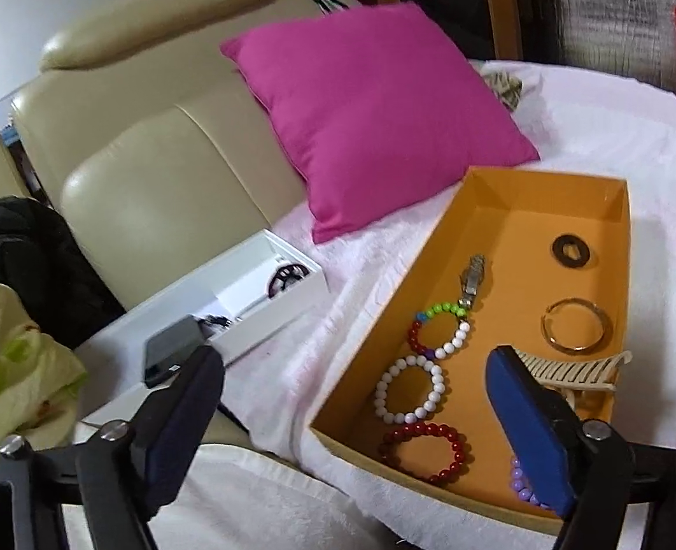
Camera distance of the watch at (472, 277)? (Unit: m) Leave out the unit.

0.376

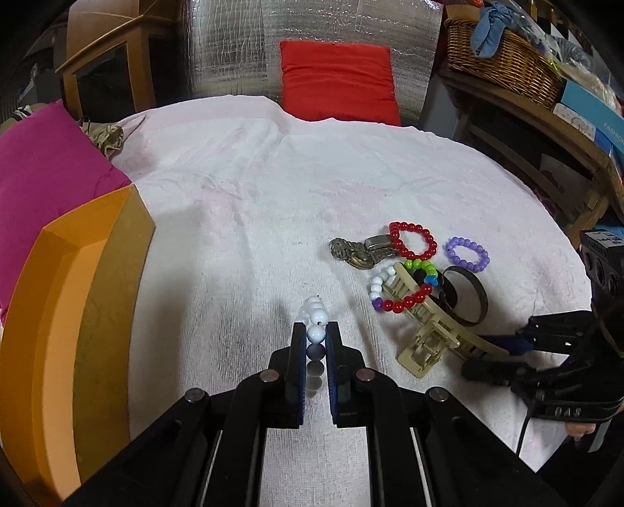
Camera distance of the pale pink towel at (254, 203)? (Unit: m) Leave out the unit.

0.275

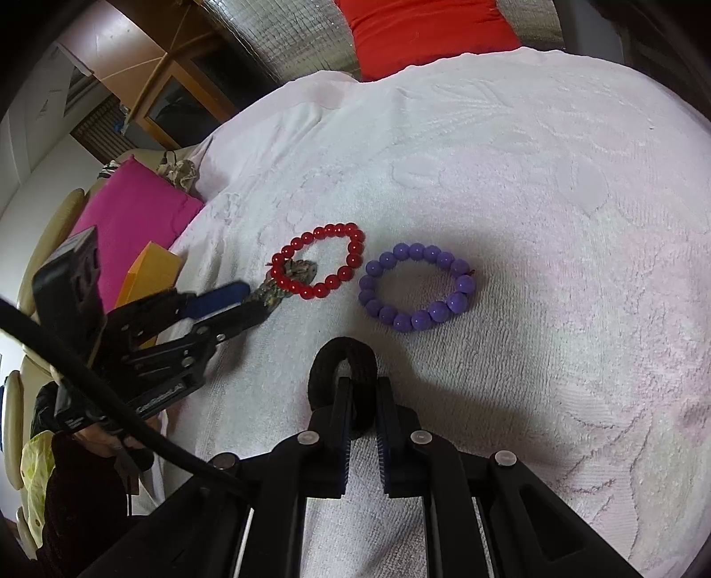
Camera distance of pixel (501, 387)? (Unit: m) Leave out the unit.

0.099

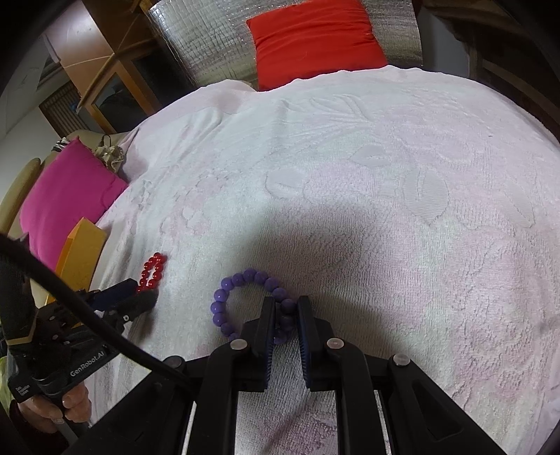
Camera distance of the towel-covered tabletop at (385, 196)? (Unit: m) Leave out the unit.

0.141

